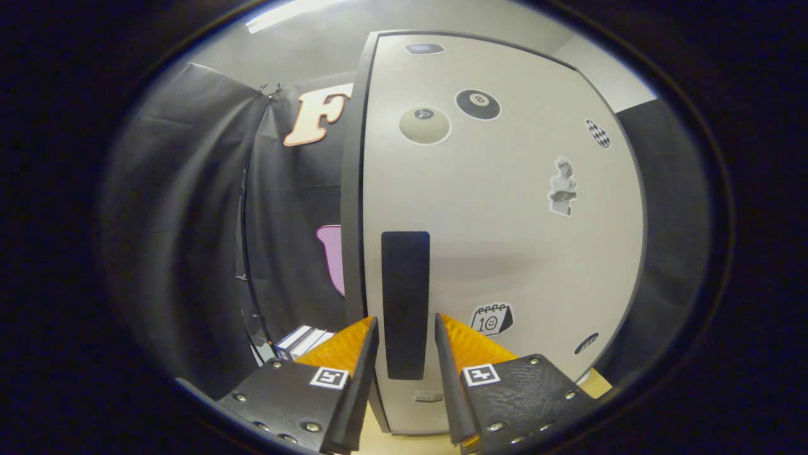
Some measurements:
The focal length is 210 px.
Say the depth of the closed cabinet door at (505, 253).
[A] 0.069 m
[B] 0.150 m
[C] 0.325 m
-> [B] 0.150 m
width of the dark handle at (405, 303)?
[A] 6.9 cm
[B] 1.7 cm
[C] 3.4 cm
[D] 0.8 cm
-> [C] 3.4 cm
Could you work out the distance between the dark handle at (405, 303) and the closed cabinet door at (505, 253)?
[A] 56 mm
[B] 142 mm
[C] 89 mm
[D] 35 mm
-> [C] 89 mm
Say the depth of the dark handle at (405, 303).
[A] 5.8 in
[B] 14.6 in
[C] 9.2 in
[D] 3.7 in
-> [A] 5.8 in
